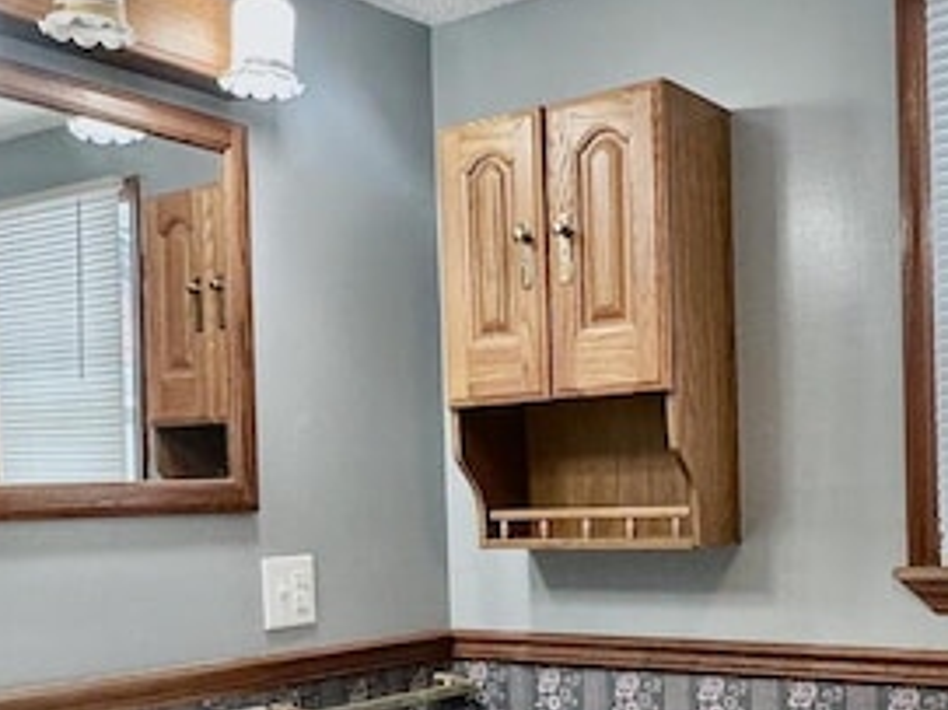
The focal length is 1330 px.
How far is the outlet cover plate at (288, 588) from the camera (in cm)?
241.7
